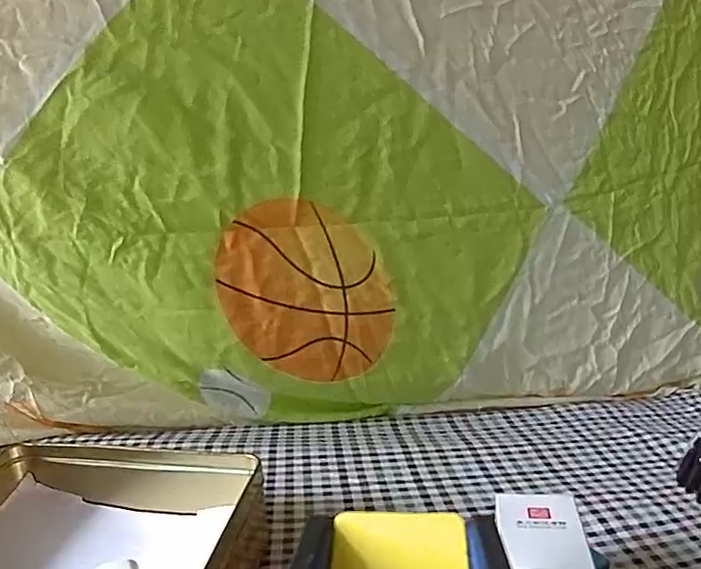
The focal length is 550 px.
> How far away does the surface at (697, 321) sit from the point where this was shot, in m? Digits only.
0.553
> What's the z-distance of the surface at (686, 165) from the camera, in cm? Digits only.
53.5
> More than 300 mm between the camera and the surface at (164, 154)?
Yes
